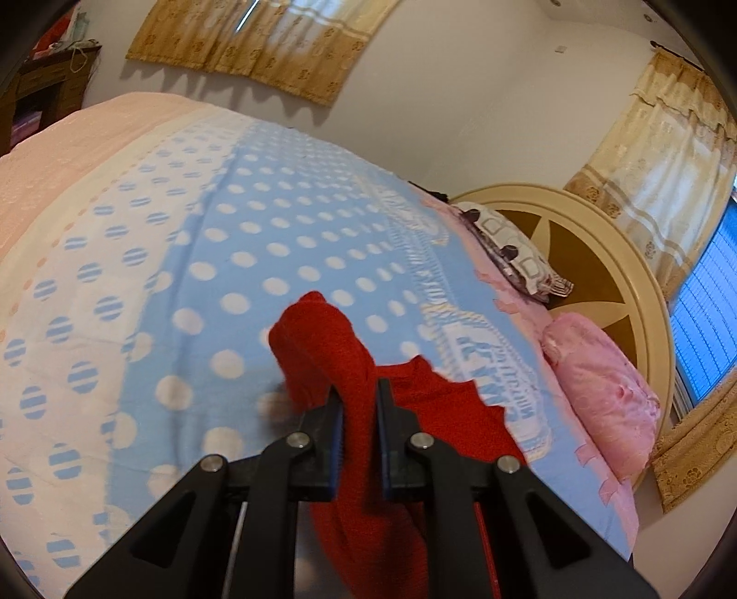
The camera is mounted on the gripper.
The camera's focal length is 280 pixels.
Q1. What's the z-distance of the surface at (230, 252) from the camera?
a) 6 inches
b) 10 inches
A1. b

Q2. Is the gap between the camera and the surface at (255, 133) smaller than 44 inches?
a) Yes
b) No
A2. a

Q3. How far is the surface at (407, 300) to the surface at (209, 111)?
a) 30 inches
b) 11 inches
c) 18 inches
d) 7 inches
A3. a

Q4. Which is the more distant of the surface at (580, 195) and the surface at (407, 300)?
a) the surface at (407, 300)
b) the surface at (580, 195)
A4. b

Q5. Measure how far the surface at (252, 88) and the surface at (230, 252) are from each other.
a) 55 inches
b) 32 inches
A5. a

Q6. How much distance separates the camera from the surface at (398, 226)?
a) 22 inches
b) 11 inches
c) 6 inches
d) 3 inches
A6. a

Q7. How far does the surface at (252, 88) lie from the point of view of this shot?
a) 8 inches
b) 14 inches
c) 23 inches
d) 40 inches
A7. d

